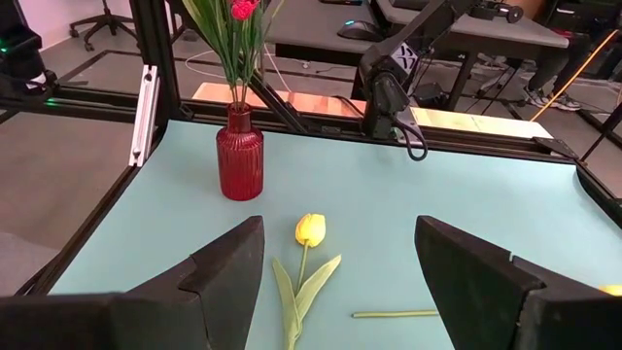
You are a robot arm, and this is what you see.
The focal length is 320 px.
Q: If I rotate the picture 270 degrees clockwise, is the gripper below or above the red vase at [238, 136]?
A) above
B) below
A: A
Q: Is the statement 'the red vase at [238, 136] is to the right of the gripper, as the camera sees it' false or true?
A) false
B) true
A: A
